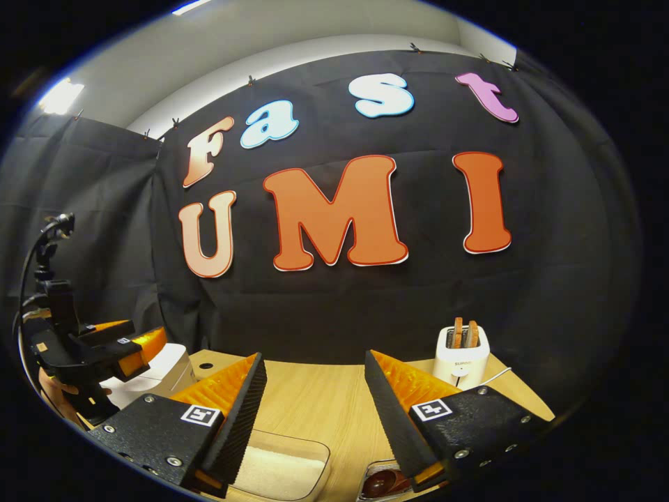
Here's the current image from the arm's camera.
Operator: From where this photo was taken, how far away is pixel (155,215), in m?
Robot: 0.817 metres
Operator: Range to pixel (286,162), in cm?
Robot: 58.4 centimetres
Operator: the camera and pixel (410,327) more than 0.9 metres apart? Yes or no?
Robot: no
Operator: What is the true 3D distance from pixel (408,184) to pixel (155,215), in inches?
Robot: 43.1 inches
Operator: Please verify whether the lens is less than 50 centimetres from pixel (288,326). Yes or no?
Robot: no
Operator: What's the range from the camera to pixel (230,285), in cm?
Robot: 65.4 centimetres
